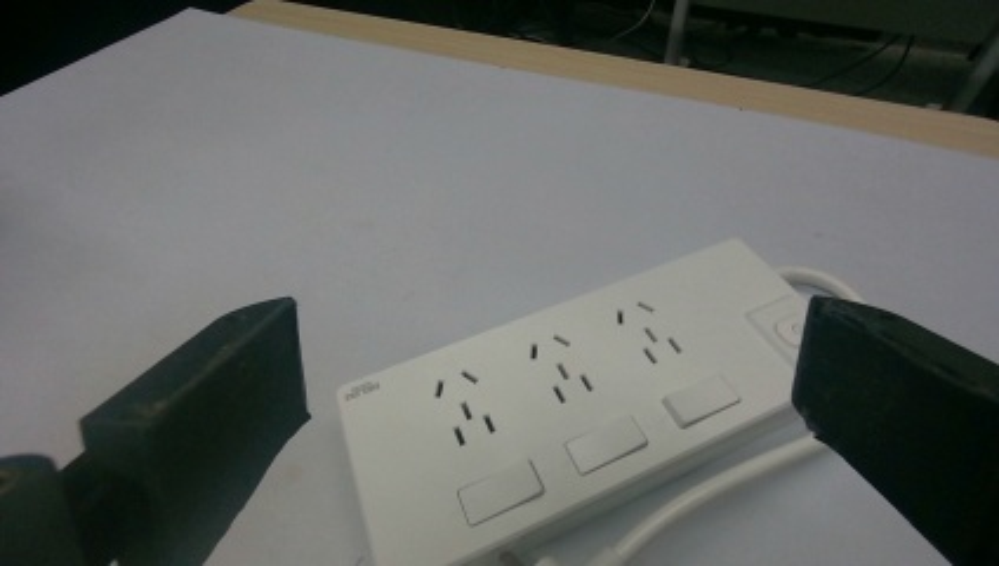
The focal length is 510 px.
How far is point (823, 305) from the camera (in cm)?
8.5
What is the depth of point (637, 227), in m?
0.309
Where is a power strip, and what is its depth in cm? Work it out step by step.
Location: (531, 423)
Edges: (544, 312), (617, 504)
Span in the image = sqrt((617 - 544)^2 + (504 - 312)^2) = 205 px
Actual span: about 8.6 cm
Depth = focal length * actual span / span in the image = 510 * 8.6 / 205 = 21.4 cm
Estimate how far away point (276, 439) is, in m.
0.081
